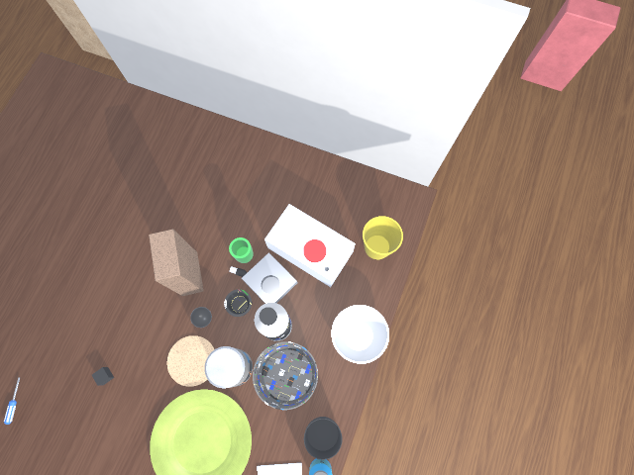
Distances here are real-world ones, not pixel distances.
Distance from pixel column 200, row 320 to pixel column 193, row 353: 8 cm
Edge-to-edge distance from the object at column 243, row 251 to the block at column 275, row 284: 2 cm
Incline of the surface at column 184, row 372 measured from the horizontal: 0°
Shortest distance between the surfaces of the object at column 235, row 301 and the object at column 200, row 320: 3 cm
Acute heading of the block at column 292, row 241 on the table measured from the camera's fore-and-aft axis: 57°
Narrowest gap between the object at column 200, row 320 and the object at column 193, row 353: 2 cm
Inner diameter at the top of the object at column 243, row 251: 4 cm
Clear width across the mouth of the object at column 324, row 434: 7 cm
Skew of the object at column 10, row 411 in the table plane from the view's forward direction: 6°
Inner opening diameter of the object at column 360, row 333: 11 cm
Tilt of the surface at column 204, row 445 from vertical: 90°
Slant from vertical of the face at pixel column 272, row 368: 90°
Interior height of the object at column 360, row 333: 5 cm
